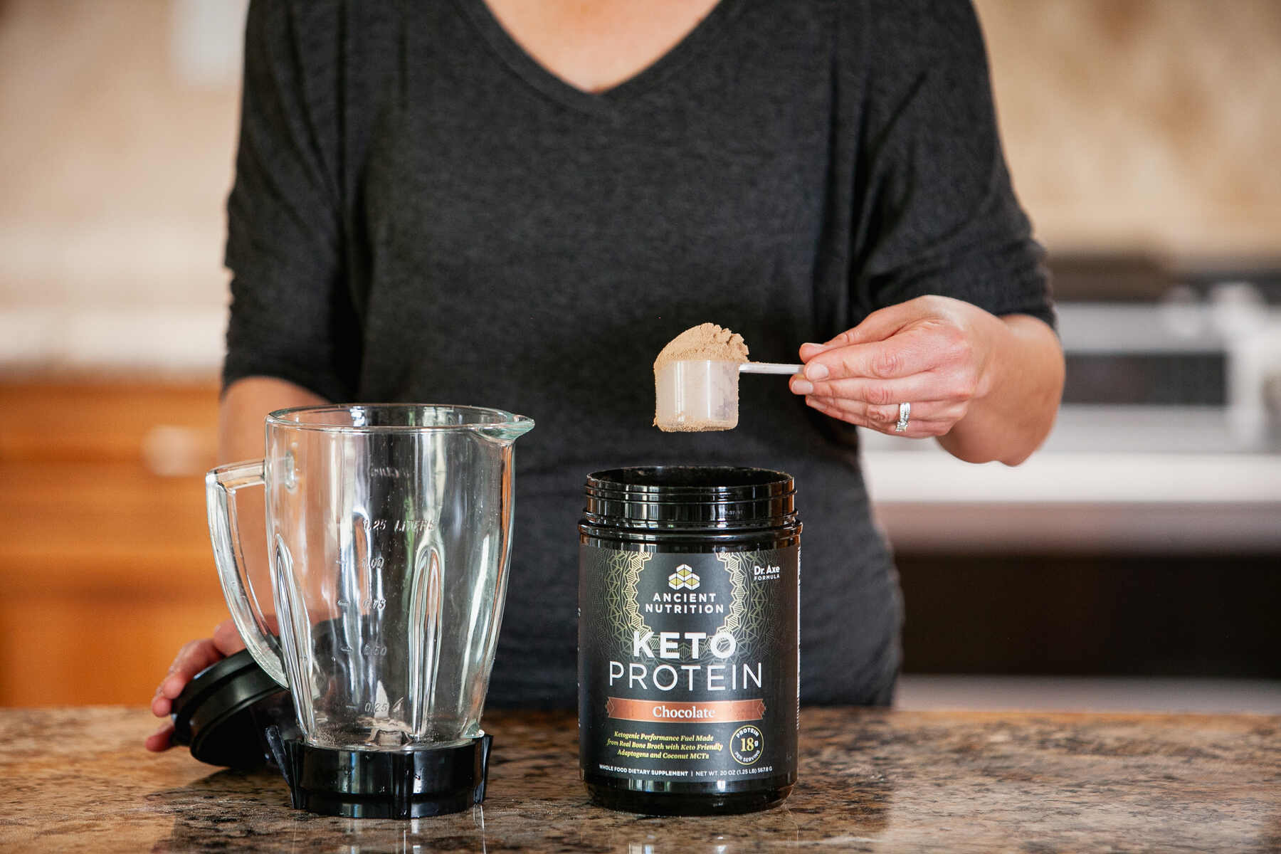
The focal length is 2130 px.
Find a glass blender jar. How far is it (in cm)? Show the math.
Location: (378, 597)
Edges: (374, 405), (382, 815)
Span in pixels = sqrt((382 - 374)^2 + (815 - 405)^2) = 410 px
Real span: about 22.9 cm
Distance = focal length * real span / span in pixels = 2130 * 22.9 / 410 = 119.0 cm
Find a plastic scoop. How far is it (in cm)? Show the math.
Location: (704, 393)
Edges: (653, 408), (802, 365)
Span in pixels = sqrt((802 - 653)^2 + (408 - 365)^2) = 155 px
Real span: about 9.5 cm
Distance = focal length * real span / span in pixels = 2130 * 9.5 / 155 = 130.5 cm
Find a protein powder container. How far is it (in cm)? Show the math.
Location: (688, 640)
Edges: (688, 812), (691, 466)
Span in pixels = sqrt((691 - 688)^2 + (812 - 466)^2) = 346 px
Real span: about 18.5 cm
Distance = focal length * real span / span in pixels = 2130 * 18.5 / 346 = 113.9 cm
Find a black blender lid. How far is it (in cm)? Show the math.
Location: (224, 712)
Edges: (208, 762), (248, 650)
Span in pixels = sqrt((248 - 208)^2 + (762 - 650)^2) = 119 px
Real span: about 6.9 cm
Distance = focal length * real span / span in pixels = 2130 * 6.9 / 119 = 123.5 cm
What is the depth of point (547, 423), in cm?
159.2
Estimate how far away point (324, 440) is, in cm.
116.2
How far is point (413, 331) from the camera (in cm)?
161.2
